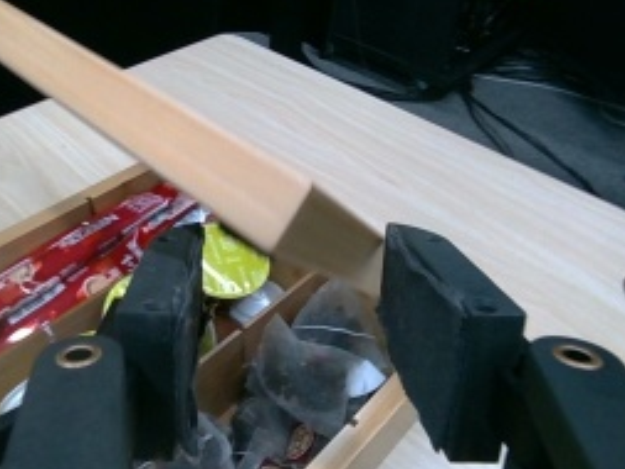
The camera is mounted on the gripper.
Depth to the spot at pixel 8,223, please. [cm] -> 40.1
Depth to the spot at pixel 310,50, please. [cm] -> 194.3
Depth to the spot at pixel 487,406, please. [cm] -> 7.6
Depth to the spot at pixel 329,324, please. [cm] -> 28.0
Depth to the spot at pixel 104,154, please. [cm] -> 47.8
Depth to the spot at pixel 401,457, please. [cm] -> 30.8
